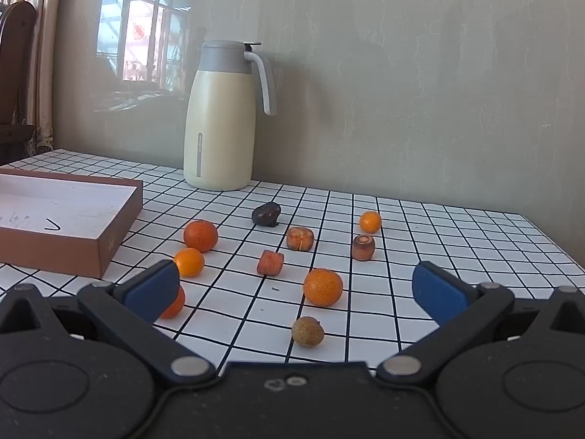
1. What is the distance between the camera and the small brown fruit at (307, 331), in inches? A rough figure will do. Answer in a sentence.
The range from the camera to the small brown fruit at (307, 331) is 11 in.
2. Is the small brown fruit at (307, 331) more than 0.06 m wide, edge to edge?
no
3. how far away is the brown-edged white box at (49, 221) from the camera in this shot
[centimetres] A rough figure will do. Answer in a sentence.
In this image, the depth of the brown-edged white box at (49, 221) is roughly 41 cm.
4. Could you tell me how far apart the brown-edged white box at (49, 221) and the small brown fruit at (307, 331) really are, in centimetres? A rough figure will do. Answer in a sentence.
A string stretched from the brown-edged white box at (49, 221) to the small brown fruit at (307, 331) would measure 39 cm.
